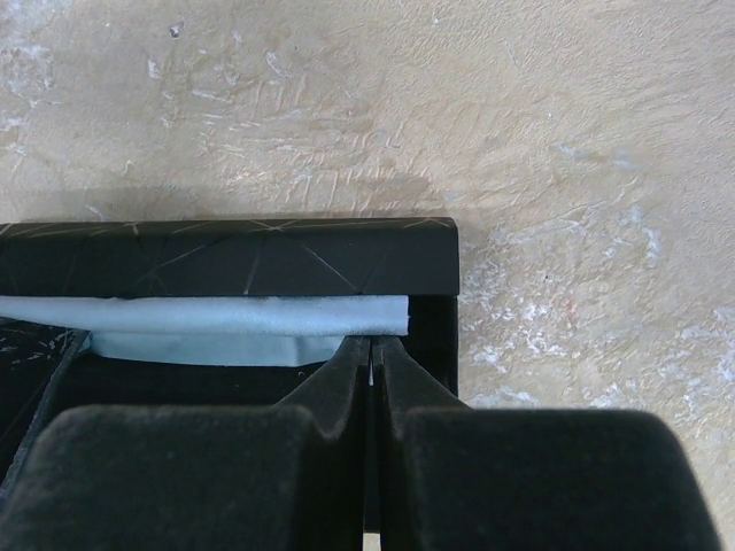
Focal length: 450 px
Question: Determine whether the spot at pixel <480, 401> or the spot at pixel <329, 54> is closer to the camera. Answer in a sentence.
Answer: I'd say the spot at pixel <329, 54>.

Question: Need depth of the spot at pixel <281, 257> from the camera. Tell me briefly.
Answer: Around 12.9 cm.

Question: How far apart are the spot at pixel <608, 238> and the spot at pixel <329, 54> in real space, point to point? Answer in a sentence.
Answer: My estimate is 10.7 cm.

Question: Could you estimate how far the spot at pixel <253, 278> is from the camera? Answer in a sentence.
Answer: That's 12.9 cm.

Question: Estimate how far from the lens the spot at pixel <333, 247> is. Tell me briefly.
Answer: 12.7 cm.

